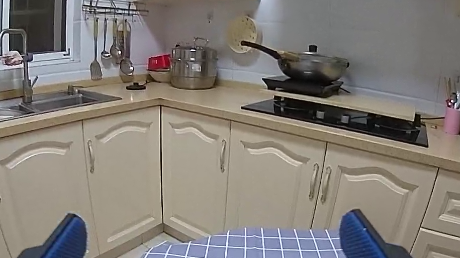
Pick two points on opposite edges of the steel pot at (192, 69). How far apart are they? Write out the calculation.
Real size ≈ 27.2 cm
Edge pixels: (171, 65), (217, 65)
Size in the image = 217 - 171 = 46 px
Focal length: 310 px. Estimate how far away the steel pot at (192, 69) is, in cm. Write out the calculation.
Distance = focal length × real size / size in the image = 310 × 27.2 / 46 = 183.3 cm
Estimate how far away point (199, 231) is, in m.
1.512
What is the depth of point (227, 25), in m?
1.833
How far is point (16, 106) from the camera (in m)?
1.231
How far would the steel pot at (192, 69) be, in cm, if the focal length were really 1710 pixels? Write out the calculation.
Distance = focal length × real size / size in the image = 1710 × 27.2 / 46 = 1011.1 cm
